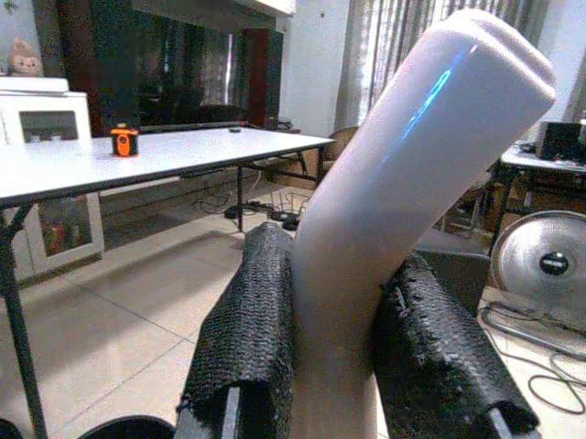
I want to know how far the dustpan handle at (403, 165) is from the camera. [centimetres] Reply in plain English. About 6.6 centimetres.
How long would a straight line from the spot at pixel (381, 263) to the spot at pixel (508, 273) be? [centimetres] Reply in plain English. approx 168.5 centimetres
Tell me the distance from the viewpoint to the spot at pixel (39, 406). [centimetres] Reply in plain English. Close to 92.4 centimetres.
